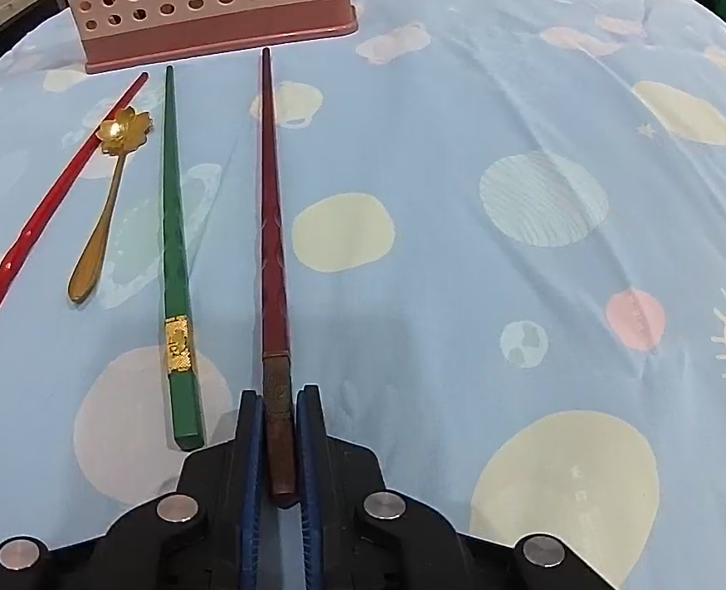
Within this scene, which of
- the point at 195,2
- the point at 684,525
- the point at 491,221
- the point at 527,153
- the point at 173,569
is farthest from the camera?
the point at 195,2

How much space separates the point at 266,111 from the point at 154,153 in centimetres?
5.4

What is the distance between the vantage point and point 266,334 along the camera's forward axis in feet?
0.453

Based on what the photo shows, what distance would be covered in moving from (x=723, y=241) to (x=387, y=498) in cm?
15.1

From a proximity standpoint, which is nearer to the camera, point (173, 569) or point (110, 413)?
point (173, 569)

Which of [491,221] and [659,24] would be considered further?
[659,24]

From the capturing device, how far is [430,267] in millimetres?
153

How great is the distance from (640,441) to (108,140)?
0.238m

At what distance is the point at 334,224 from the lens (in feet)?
0.553

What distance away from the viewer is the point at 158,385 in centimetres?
13.3

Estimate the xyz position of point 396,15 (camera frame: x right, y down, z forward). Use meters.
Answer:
(0.026, -0.176, 0.292)

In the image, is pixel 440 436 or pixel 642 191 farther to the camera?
pixel 642 191

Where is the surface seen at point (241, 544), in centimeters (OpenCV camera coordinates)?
(-1.8, 3.9, 7.1)

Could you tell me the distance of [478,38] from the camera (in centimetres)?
25.8

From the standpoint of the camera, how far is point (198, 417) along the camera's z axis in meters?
0.123

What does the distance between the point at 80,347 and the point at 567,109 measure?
213 millimetres

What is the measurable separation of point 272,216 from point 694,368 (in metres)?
0.141

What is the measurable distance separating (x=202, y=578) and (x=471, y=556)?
0.041 metres

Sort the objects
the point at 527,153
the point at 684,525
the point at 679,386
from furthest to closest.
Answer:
the point at 527,153 > the point at 679,386 > the point at 684,525

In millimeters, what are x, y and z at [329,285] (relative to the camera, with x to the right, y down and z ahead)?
(-10, -3, 152)

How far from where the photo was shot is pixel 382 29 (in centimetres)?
27.7

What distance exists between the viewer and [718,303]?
0.134 m

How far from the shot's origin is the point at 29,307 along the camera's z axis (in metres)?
0.155
